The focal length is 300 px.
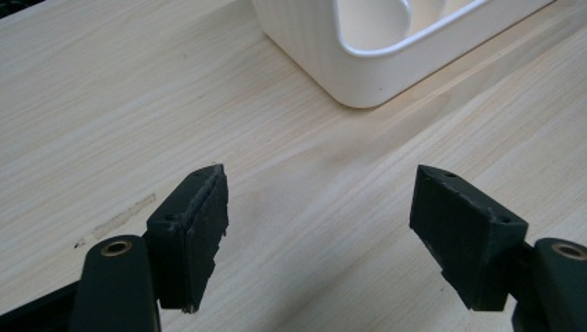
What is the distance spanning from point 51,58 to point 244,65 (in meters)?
0.182

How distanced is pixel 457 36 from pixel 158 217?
17.8 centimetres

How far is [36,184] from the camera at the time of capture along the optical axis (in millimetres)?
192

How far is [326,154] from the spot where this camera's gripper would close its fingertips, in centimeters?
6.5

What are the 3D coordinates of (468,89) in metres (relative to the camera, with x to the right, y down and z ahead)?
(0.110, -0.049, 0.188)

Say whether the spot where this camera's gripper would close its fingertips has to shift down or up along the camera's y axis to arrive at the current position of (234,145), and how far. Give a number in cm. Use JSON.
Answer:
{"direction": "up", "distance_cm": 2.0}

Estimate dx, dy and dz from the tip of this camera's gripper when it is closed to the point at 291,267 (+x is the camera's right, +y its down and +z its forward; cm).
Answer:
(-1.1, 4.2, 3.2)

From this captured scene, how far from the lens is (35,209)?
0.182 metres

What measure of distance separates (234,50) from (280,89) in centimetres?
6.0

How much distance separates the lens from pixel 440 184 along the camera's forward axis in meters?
0.087

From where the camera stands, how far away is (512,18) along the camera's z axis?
0.198 metres

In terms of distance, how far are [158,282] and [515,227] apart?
0.083m

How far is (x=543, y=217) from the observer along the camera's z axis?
14.3 centimetres

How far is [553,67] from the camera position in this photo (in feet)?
0.623

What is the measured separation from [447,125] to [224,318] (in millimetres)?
160

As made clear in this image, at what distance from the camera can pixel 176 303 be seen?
0.072m

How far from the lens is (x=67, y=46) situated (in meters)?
0.271

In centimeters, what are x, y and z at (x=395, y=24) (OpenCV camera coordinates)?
(5.0, -7.0, 14.6)

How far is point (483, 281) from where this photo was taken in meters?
0.072

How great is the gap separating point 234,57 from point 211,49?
2.5 centimetres

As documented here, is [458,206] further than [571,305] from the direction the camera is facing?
Yes

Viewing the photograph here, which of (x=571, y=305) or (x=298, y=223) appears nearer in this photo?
(x=571, y=305)

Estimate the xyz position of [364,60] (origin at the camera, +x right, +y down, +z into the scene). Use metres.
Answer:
(0.034, -0.051, 0.144)

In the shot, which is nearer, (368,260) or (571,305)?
(571,305)

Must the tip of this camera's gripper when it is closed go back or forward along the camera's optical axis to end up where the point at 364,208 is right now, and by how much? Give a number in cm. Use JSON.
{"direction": "forward", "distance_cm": 4.3}

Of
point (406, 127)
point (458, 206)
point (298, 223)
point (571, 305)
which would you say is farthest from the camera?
point (406, 127)

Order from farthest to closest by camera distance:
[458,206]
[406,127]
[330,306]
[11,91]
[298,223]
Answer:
[11,91]
[406,127]
[298,223]
[330,306]
[458,206]
